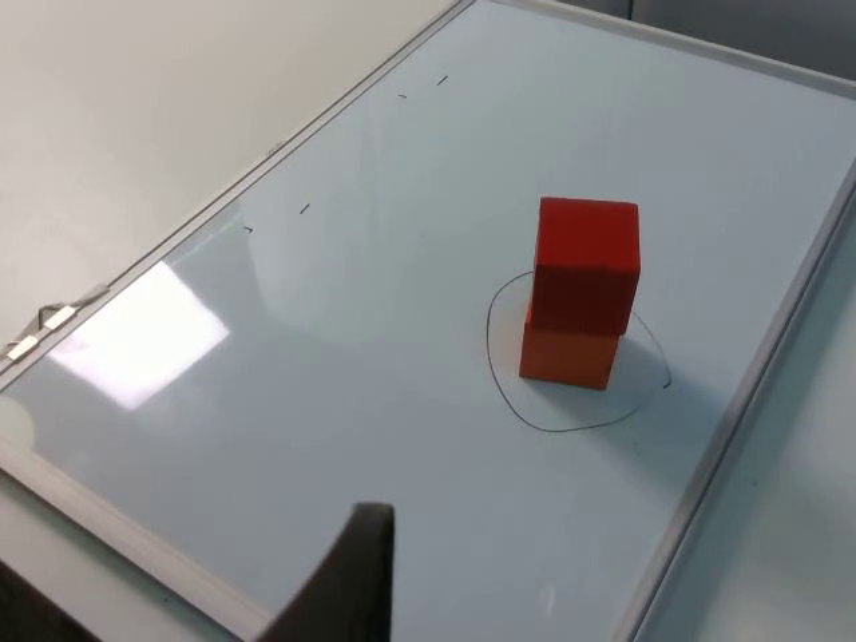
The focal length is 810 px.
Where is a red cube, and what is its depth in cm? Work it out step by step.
Location: (586, 250)
Opposite edges: (582, 332), (592, 200)
Size in pixels = sqrt((592 - 582)^2 + (332 - 200)^2) = 132 px
Physical size ≈ 6.8 cm
Depth = focal length * physical size / size in pixels = 810 * 6.8 / 132 = 41.7 cm
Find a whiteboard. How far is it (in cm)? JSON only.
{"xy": [289, 373], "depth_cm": 48.5}
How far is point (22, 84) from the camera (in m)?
0.72
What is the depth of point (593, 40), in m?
0.71
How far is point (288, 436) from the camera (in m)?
0.46
